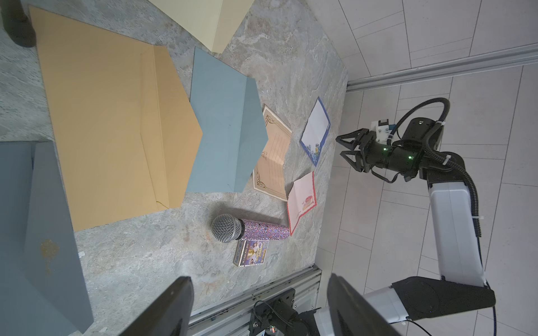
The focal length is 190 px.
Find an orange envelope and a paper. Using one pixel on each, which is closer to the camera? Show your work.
Orange envelope: pixel (127, 132), depth ≈ 24.6 cm
Paper: pixel (268, 174), depth ≈ 43.6 cm
Compare the depths: 24.6 < 43.6
Closer: orange envelope
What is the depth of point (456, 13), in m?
0.432
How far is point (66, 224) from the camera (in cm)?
21.6
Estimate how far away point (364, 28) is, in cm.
51.7
